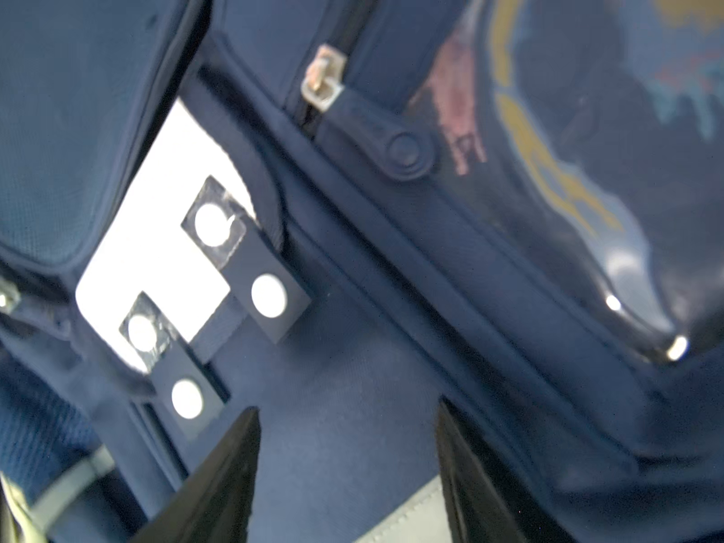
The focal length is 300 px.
Input: Distance of the surface at <660, 160> from the lens, in cm? Reply in plain English.
Output: Somewhere near 8.4 centimetres.
Input: Going by depth from the camera, is the surface at <673, 263> the nearer one relative to the surface at <381, 491>?
Output: yes
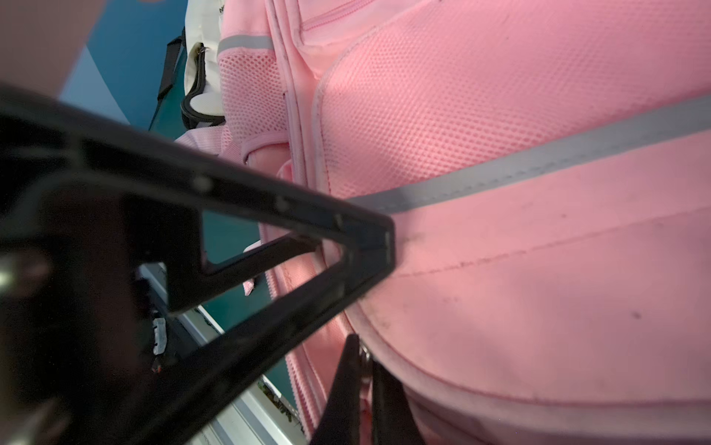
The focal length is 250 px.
Input: Distance of the surface at <435, 176> from the lens, in cm? Reply in plain English.
Output: Somewhere near 7.9 centimetres.
Input: Going by depth from the camera, is the surface at <534, 75> the nearer one relative to the surface at <240, 113>?
Output: yes
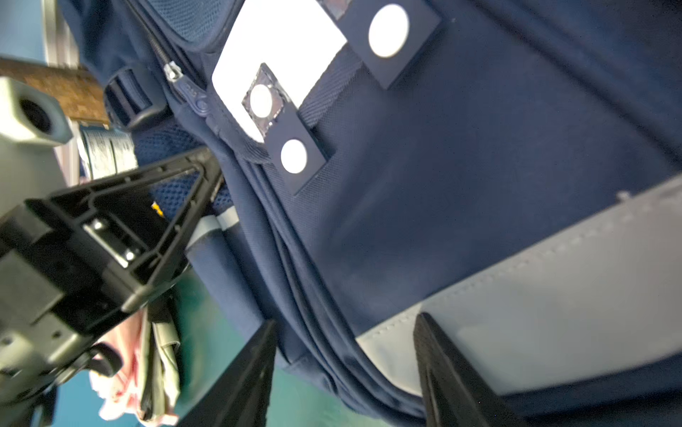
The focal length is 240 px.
Input: Distance of the surface at <444, 184> from the lens, in cm? Reply in plain English.
Output: Somewhere near 8.6 centimetres.
Input: Going by depth from the camera, is the surface at <498, 226> the nearer one relative to the surface at <297, 133>?
Output: yes
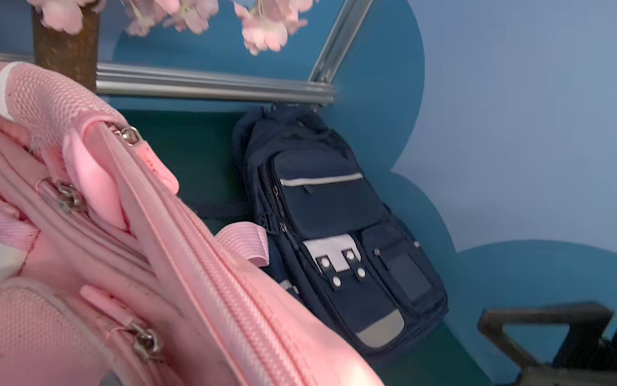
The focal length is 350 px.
Input: Distance of the surface at <539, 249> from the lens, in cm? Reply in plain English.
Output: Somewhere near 52.3 centimetres.
Input: Going by depth from the camera, is the surface at <204, 233> the nearer one relative to the surface at <348, 250>?
Output: yes
